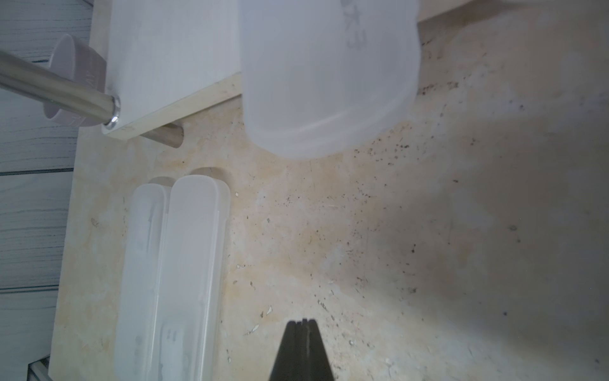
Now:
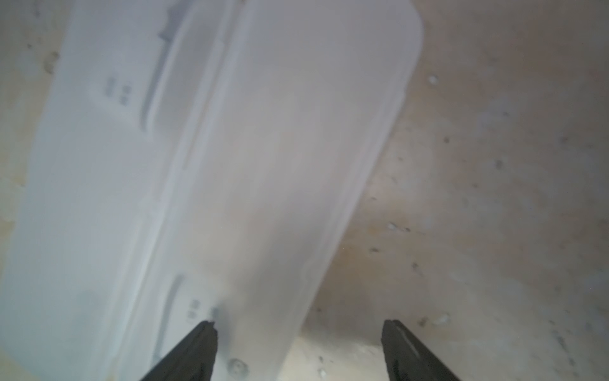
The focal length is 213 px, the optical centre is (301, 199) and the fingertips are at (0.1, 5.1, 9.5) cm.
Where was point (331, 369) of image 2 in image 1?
[232, 356]
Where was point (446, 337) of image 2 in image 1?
[273, 320]
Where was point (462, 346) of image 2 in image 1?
[281, 323]
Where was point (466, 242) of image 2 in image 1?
[266, 263]
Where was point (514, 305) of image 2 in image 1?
[296, 291]
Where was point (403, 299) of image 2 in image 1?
[251, 304]
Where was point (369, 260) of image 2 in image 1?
[234, 287]
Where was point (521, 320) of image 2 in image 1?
[301, 298]
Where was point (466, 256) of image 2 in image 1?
[268, 271]
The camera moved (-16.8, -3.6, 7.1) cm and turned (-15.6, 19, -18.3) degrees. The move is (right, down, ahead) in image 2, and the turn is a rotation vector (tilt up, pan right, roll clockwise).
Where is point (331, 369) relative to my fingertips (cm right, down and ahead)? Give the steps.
Same point in image 1: (232, 356)
Lens distortion: small
Without the rotation = (232, 356) rotated by (15.6, -19, 18.3) degrees = (116, 262)
Parallax in x = 116 - 331 = -215 px
Pixels from centre = 116 - 301 = -185 px
Depth = (focal length * move right - pixels from centre * move ahead) / parallax = (213 * (-16.8) - (-185) * 7.1) / (-215) = (-3578.4 - (-1313.5)) / (-215) = -2264.9 / (-215) = 10.5 cm
Right of the camera ~ 1.5 cm
Down from the camera ~ 7.8 cm
From the fingertips = (right, down, depth) - fingertips = (1.5, 7.8, 10.5) - (0.1, 5.1, 9.5) = (1.4, 2.7, 1.0) cm
Is that point where the fingertips would close? no
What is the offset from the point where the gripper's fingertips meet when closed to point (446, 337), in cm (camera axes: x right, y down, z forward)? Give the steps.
Same point in image 1: (273, 320)
Lens distortion: small
Without the rotation = (273, 320) rotated by (15.6, -19, 18.3) degrees = (173, 237)
Parallax in x = 173 - 446 = -273 px
Pixels from centre = 173 - 301 = -128 px
Depth = (focal length * move right - pixels from centre * move ahead) / parallax = (213 * (-16.8) - (-128) * 7.1) / (-273) = (-3578.4 - (-908.8)) / (-273) = -2669.6 / (-273) = 9.8 cm
Right of the camera ~ 6.7 cm
Down from the camera ~ 5.9 cm
From the fingertips = (right, down, depth) - fingertips = (6.7, 5.9, 9.8) - (0.1, 5.1, 9.5) = (6.6, 0.8, 0.3) cm
Is that point where the fingertips would close? no
